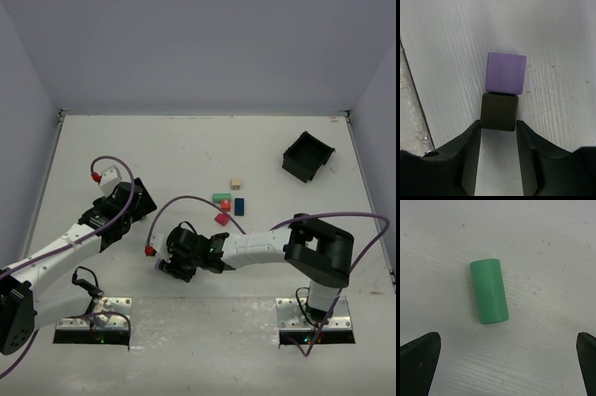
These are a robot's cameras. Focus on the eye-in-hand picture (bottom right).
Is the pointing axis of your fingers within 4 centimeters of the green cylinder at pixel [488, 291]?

yes

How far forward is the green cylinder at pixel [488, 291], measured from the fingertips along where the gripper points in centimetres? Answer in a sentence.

Along the tool axis, the green cylinder at pixel [488, 291] sits beyond the tool tip by 7.5 centimeters.

